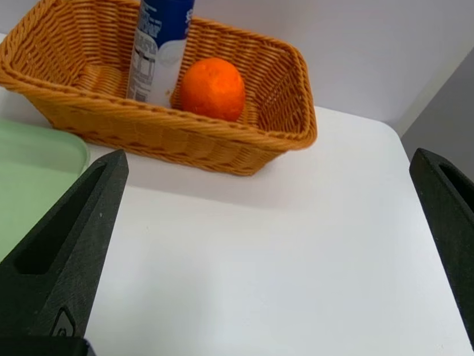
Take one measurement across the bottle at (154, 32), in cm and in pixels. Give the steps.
Real span ≈ 4.6 cm
Edge pixels: (136, 29), (186, 38)
Apparent span = √((186 − 136)² + (38 − 29)²) = 51 px
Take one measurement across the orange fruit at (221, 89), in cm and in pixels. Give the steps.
Real span ≈ 6.8 cm
Edge pixels: (182, 79), (244, 95)
Apparent span = √((244 − 182)² + (95 − 79)²) = 64 px
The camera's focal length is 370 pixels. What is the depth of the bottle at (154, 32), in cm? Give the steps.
Depth = focal length × real span ÷ apparent span = 370 × 4.6 ÷ 51 = 33.4 cm
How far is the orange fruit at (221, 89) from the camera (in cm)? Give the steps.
Depth = focal length × real span ÷ apparent span = 370 × 6.8 ÷ 64 = 39.3 cm
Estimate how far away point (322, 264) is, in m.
0.37
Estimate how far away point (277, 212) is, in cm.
39.7
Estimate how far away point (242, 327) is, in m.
0.30
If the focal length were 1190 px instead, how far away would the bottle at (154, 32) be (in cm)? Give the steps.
Depth = focal length × real span ÷ apparent span = 1190 × 4.6 ÷ 51 = 107.3 cm
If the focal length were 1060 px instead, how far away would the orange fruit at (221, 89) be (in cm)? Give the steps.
Depth = focal length × real span ÷ apparent span = 1060 × 6.8 ÷ 64 = 112.6 cm
